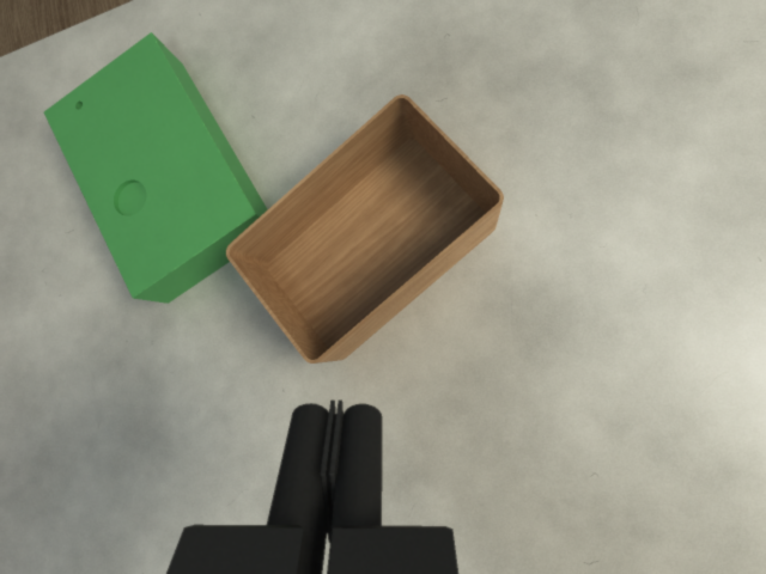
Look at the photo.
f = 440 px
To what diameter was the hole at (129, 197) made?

0.8 in

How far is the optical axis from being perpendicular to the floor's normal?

77°

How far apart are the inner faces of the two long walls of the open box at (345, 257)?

2.8 in

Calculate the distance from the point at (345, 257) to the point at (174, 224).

3.7 in

